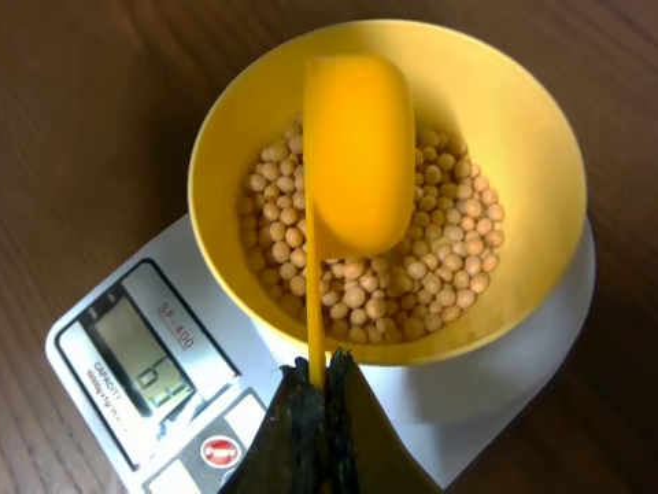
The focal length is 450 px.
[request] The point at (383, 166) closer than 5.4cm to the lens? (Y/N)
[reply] N
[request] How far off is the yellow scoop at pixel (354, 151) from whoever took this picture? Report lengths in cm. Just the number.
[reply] 12.0
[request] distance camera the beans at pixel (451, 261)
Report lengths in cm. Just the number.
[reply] 15.9
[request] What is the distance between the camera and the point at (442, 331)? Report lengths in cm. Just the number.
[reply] 15.1
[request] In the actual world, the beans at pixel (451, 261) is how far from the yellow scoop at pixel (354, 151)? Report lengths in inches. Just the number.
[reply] 2.4
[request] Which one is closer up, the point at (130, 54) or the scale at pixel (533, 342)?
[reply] scale at pixel (533, 342)
